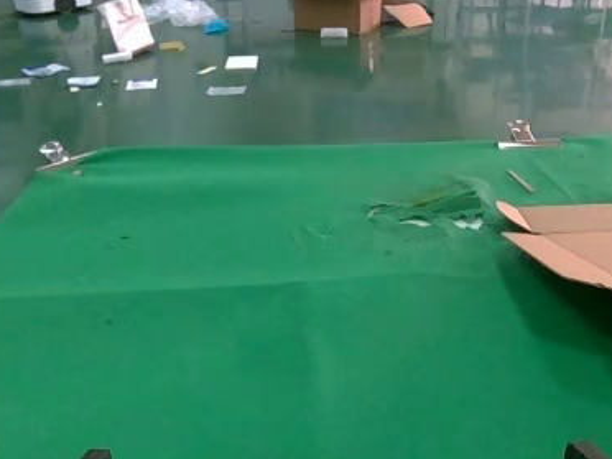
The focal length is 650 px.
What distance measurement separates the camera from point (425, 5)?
448.0 cm

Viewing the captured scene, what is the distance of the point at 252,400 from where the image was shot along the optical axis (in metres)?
0.40

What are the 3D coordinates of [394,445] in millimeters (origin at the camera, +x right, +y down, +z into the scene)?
(49, 120, 367)

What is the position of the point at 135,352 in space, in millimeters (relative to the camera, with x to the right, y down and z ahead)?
(-116, 83, 445)

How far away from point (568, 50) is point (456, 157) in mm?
3334

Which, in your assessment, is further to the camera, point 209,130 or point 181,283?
point 209,130

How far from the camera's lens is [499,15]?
4300 mm

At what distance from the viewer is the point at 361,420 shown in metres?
0.38

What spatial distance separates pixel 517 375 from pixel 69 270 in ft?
1.18

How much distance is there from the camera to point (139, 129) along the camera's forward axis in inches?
113.27

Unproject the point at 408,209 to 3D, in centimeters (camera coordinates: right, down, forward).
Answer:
(9.8, -1.9, 61.4)

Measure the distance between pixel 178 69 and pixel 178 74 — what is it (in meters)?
0.06

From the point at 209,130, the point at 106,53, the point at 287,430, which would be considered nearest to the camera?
the point at 287,430

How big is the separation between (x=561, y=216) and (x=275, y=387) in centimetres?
31.7

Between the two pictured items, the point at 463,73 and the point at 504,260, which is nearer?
the point at 504,260

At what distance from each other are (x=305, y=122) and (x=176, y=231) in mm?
2361

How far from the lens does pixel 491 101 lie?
119.23 inches

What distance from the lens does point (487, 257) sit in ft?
1.76

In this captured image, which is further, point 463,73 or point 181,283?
point 463,73

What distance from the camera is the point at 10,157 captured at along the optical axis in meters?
2.58

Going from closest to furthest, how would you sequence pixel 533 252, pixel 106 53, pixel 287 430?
1. pixel 287 430
2. pixel 533 252
3. pixel 106 53

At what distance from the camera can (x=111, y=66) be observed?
11.934 ft

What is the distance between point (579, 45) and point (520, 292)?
372.0 cm
